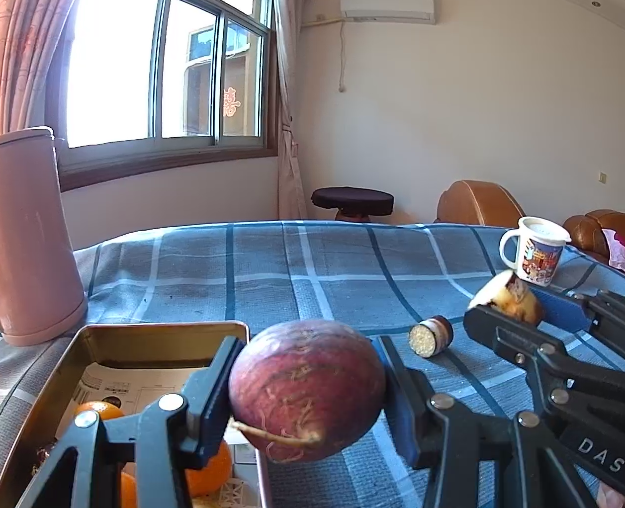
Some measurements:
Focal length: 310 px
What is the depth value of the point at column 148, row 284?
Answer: The camera is 0.342 m from the point at column 148, row 284.
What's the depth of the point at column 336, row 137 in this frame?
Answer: About 2.451 m from the camera.
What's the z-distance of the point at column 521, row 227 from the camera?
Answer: Maybe 0.411 m.
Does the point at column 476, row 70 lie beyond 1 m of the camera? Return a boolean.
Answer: true
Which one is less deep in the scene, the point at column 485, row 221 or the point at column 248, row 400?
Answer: The point at column 248, row 400 is in front.
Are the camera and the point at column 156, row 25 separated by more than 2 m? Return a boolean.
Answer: false
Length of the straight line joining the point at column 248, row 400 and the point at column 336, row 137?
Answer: It comes to 2.599 m.
